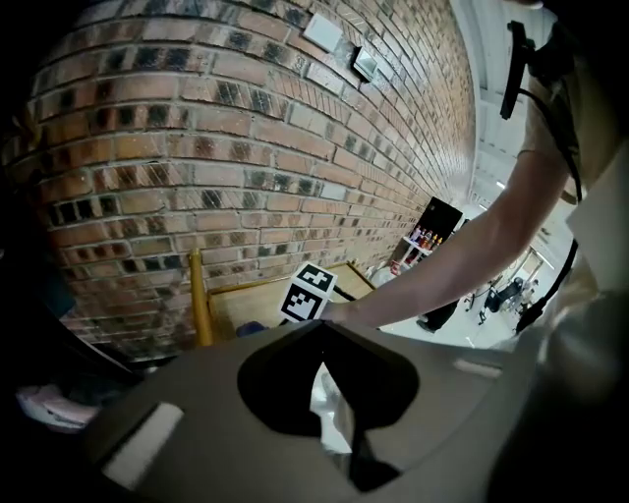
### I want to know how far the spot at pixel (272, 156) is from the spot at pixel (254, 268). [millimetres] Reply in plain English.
The distance is about 384 mm.

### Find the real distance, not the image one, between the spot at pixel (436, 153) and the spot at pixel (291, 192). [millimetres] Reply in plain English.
Close to 1127 mm.

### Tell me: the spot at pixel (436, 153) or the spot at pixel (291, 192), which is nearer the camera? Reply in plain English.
Closer: the spot at pixel (291, 192)

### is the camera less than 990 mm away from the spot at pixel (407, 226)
no

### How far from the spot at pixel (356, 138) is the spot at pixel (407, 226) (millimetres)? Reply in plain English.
Somewhere around 1105 mm.

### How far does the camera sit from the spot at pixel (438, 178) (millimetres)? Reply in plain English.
The camera is 1058 mm from the spot at pixel (438, 178).

